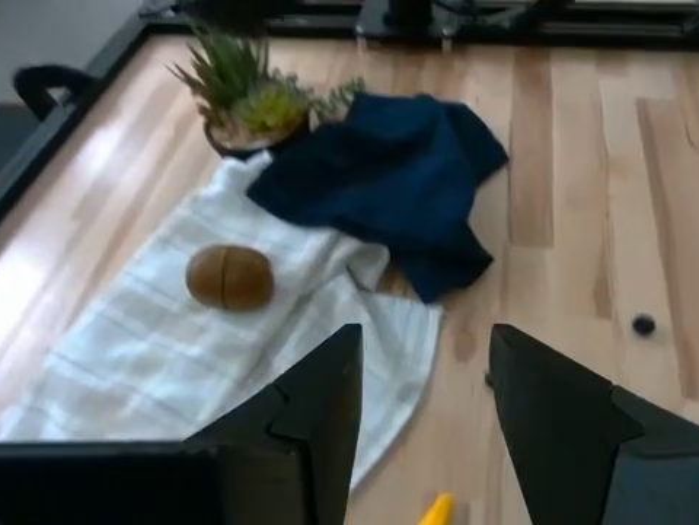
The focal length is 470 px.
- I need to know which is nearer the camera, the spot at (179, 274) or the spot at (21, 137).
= spot at (179, 274)
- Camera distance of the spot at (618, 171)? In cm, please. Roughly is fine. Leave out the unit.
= 44
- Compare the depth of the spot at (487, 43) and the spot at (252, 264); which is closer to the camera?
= spot at (252, 264)
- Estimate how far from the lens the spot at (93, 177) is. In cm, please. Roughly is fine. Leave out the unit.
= 53
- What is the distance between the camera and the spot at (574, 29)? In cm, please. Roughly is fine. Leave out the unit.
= 55
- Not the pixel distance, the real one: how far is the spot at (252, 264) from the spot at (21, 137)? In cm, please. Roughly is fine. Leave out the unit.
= 230
